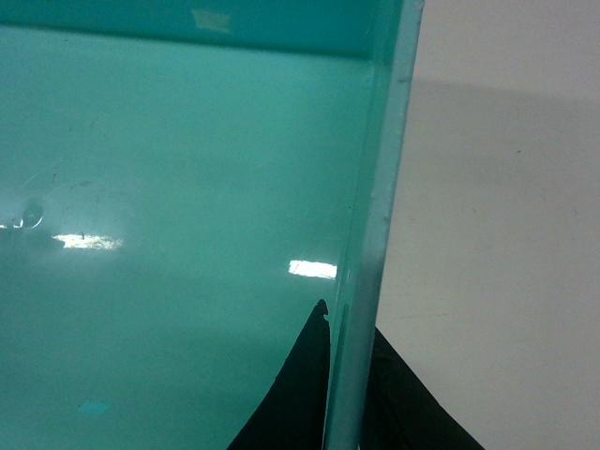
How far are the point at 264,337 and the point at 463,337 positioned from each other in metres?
0.086

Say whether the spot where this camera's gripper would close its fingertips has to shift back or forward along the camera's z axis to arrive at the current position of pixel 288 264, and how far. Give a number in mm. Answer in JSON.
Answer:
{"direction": "forward", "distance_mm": 66}

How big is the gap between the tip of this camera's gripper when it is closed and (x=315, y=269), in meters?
0.065

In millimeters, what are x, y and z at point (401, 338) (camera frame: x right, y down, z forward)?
(41, 45, 161)

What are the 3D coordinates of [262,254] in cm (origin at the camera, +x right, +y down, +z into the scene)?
(-1.9, 1.0, 16.9)

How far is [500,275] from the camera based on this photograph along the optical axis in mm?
165

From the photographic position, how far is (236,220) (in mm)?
174

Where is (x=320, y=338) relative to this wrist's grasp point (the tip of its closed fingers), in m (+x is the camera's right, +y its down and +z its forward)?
(-0.006, 0.001, -0.017)

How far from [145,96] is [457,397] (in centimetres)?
20.5

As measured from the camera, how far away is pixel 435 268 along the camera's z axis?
16.7 cm

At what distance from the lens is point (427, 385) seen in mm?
151

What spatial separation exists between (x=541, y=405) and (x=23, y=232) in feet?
0.811

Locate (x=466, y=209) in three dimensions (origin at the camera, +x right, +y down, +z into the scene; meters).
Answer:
(0.075, -0.011, 0.174)

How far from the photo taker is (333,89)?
7.34 inches

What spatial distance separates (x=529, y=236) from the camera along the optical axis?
0.554ft

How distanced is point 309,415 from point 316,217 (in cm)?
11.5

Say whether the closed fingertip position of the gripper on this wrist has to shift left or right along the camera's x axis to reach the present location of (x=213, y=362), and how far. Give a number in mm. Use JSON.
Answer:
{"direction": "left", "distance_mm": 48}

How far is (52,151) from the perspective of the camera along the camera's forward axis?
0.186m

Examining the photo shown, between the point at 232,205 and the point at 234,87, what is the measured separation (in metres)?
0.061

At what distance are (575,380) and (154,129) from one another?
22.7 centimetres

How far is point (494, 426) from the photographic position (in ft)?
0.512

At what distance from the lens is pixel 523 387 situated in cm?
16.2
